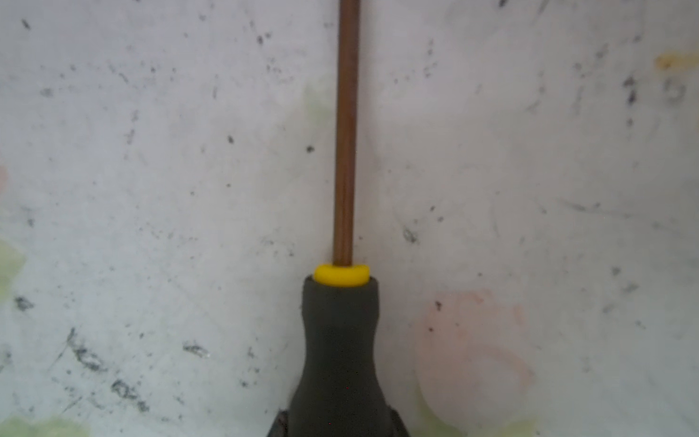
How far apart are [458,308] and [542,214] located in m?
0.032

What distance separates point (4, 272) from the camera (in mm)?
87

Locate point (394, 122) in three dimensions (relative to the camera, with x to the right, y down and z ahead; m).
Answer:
(0.011, -0.022, 0.082)

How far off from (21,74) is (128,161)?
31 millimetres

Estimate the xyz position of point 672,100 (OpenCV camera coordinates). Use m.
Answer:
(0.077, -0.026, 0.081)

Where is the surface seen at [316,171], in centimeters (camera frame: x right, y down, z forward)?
(-0.9, -1.1, 8.4)

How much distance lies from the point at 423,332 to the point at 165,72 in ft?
0.306

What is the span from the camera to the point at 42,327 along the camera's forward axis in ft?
0.293

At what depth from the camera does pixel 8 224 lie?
3.34 inches

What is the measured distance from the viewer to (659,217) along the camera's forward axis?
0.280 feet

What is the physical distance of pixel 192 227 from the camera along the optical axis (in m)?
0.085

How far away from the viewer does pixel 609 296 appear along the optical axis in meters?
0.089

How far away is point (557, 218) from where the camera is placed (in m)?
0.085

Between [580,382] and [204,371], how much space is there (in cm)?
11.1

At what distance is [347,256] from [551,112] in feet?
0.197

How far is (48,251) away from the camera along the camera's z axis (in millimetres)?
86

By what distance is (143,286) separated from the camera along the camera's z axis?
0.087m
